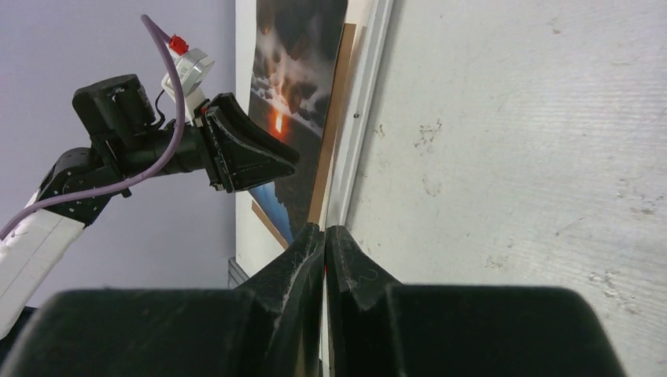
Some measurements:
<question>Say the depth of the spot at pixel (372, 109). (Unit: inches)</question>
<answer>Roughly 15.2 inches.</answer>
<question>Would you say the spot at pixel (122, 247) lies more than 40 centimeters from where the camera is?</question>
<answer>yep</answer>
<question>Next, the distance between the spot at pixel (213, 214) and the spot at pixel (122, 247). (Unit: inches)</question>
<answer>roughly 8.3 inches</answer>
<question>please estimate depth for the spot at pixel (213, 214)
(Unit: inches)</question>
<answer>I'd say 33.8 inches.</answer>
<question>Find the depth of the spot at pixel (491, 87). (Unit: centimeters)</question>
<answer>It's 26.5 centimeters away.</answer>
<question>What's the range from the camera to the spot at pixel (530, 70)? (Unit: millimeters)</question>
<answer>239 millimeters.</answer>
